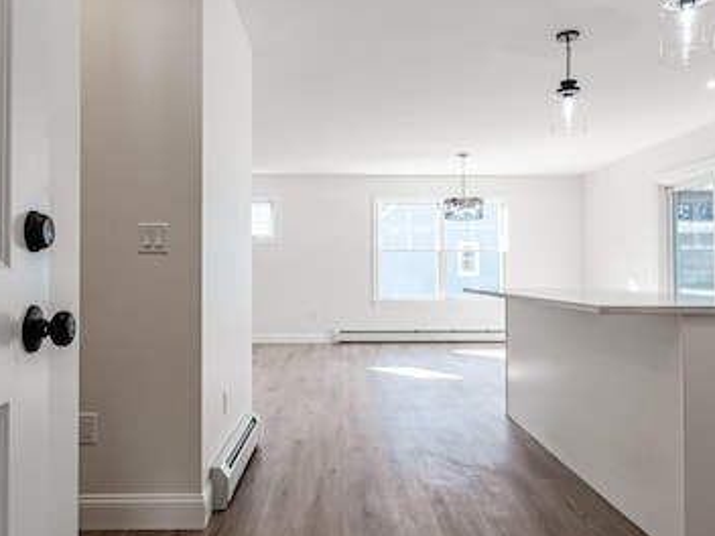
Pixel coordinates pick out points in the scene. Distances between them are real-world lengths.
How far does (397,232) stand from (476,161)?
165 centimetres

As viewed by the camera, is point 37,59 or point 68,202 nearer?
point 37,59

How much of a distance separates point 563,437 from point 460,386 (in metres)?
2.10

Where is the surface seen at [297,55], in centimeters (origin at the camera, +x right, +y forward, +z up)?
(-38, 375, 137)

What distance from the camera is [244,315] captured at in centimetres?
330

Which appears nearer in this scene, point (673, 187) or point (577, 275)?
point (673, 187)

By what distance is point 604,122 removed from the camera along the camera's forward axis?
557 cm

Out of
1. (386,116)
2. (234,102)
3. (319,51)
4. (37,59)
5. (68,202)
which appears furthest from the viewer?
(386,116)

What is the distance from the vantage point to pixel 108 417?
2258 millimetres

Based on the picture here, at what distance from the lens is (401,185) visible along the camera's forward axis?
847cm

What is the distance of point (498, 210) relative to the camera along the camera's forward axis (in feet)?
28.4

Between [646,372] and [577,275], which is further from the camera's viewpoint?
[577,275]

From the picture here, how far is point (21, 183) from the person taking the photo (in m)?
0.78

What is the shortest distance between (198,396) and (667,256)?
19.6 ft

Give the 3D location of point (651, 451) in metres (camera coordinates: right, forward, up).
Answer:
(1.08, 2.13, -0.67)

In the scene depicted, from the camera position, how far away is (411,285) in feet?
27.9

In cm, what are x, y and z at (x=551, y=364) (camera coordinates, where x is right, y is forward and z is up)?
(105, 316, -52)

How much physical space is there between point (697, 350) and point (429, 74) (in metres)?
2.84

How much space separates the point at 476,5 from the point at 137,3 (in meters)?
1.69

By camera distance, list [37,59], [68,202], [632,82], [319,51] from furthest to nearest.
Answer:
[632,82] → [319,51] → [68,202] → [37,59]

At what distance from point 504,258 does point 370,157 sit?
109 inches

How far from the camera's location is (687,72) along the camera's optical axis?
4195 mm

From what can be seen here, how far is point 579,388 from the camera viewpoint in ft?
9.05
